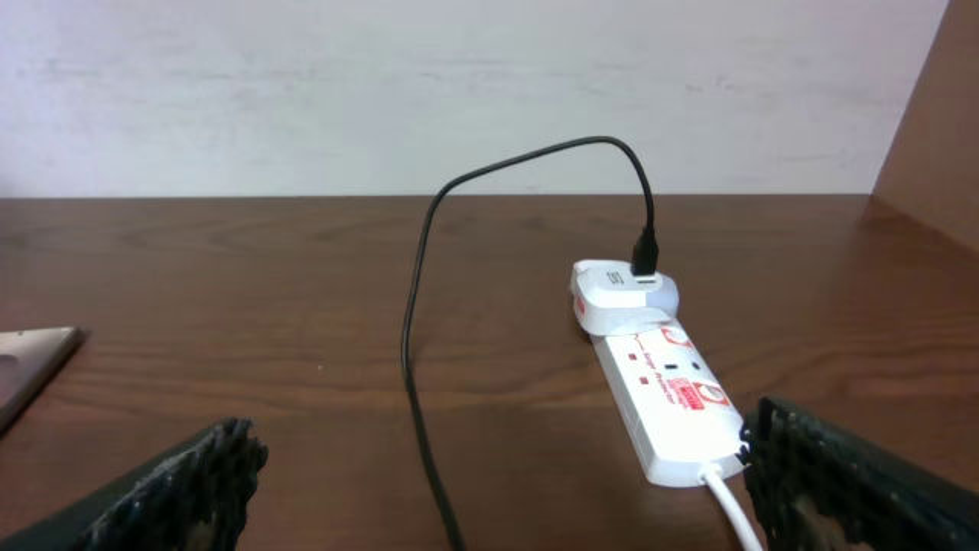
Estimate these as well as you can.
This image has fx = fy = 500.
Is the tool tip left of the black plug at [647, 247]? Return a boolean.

true

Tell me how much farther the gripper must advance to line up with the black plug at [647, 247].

About 24.7 cm.

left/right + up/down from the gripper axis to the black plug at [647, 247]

Right 11.0 cm / down 5.4 cm.

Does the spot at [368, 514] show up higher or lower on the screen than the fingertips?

Lower.

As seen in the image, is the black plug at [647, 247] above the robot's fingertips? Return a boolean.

True.

